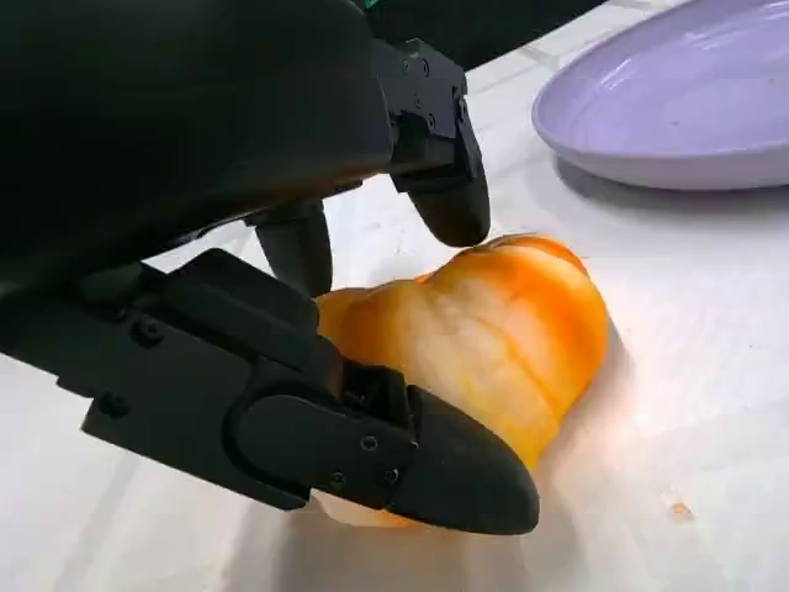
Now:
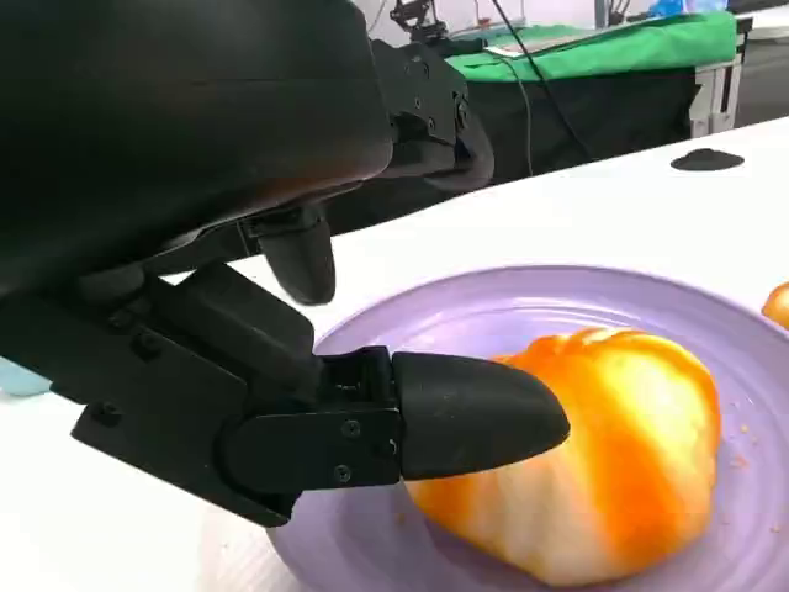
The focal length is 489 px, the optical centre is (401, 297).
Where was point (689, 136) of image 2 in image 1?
out of view
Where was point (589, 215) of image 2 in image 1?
out of view
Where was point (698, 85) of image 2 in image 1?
out of view
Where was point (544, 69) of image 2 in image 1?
out of view
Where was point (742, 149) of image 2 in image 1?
out of view
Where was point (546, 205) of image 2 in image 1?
out of view
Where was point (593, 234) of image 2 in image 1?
out of view
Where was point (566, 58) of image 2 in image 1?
out of view
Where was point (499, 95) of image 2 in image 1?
out of view
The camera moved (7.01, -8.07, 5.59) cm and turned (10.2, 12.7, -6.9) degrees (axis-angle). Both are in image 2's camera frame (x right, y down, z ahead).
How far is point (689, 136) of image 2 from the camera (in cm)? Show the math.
In image 1: out of view, so can't triangulate
Estimated depth ≈ 75.6 cm
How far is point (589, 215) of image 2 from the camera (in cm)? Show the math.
In image 1: out of view, so can't triangulate
Estimated depth ≈ 38.9 cm
